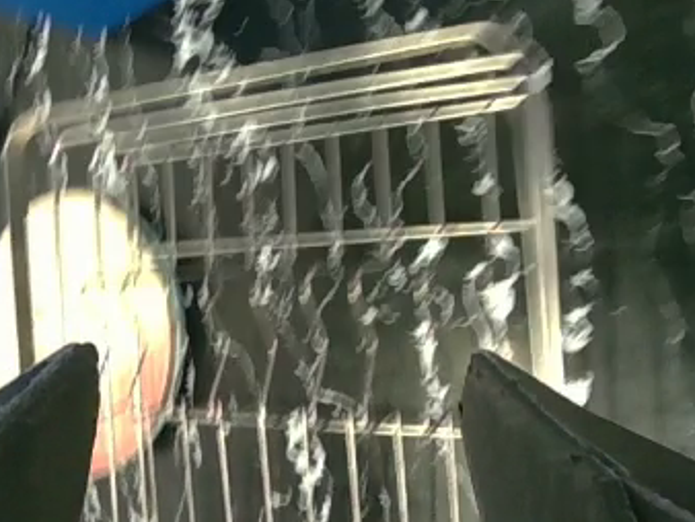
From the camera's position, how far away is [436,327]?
1.510ft

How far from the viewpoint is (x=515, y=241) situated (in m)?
0.437

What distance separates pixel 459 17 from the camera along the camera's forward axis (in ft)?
1.483

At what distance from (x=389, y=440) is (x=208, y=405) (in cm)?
13.8

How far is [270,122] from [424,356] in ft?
0.589

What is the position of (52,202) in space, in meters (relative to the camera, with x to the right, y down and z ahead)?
(-0.225, -0.045, 0.598)

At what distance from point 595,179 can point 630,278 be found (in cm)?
5.2

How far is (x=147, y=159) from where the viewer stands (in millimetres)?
572

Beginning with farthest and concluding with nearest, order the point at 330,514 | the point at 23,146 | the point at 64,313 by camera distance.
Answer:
the point at 23,146
the point at 64,313
the point at 330,514

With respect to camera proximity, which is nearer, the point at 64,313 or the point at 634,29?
the point at 634,29

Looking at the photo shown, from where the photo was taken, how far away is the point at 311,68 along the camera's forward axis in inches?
19.74

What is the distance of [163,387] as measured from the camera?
53.7 cm

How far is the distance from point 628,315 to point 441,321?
0.327 feet

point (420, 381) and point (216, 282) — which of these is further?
point (216, 282)

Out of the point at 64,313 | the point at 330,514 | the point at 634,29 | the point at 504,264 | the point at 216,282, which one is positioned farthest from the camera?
the point at 64,313

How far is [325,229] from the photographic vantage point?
49.6cm

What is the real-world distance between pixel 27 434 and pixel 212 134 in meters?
0.450

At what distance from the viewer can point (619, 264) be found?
411mm

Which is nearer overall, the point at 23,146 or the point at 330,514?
the point at 330,514

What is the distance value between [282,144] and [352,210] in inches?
2.64

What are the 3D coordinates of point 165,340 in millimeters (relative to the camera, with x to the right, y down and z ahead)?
(-123, 53, 534)

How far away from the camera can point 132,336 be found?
0.551 m

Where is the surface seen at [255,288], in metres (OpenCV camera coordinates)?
(-0.060, 0.018, 0.523)
